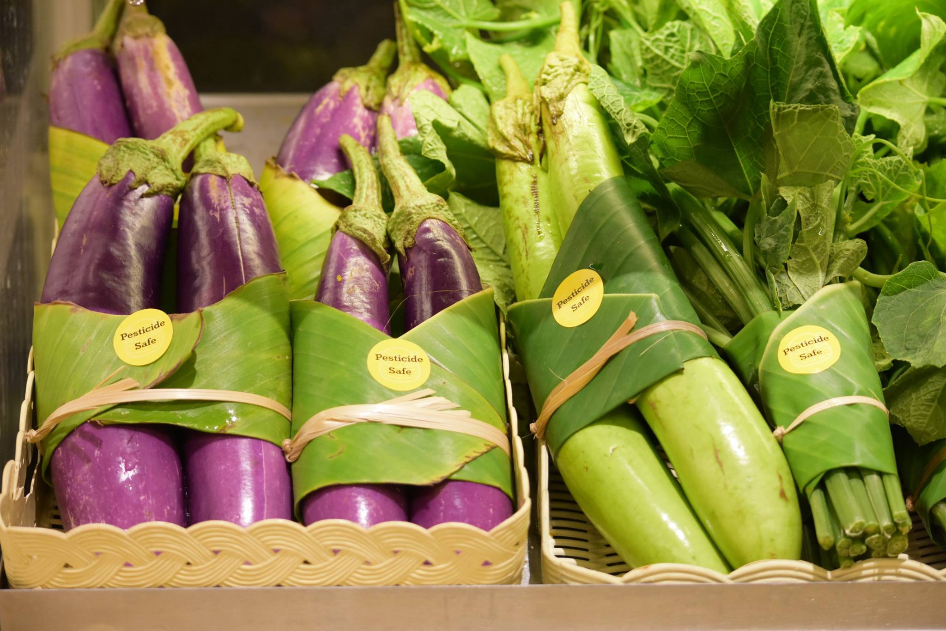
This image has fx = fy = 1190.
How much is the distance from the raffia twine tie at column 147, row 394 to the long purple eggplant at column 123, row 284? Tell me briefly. My estimate is 6.7 centimeters.
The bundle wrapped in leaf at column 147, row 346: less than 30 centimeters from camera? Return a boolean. False
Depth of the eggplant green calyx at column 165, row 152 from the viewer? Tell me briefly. 64.2 centimeters or so.
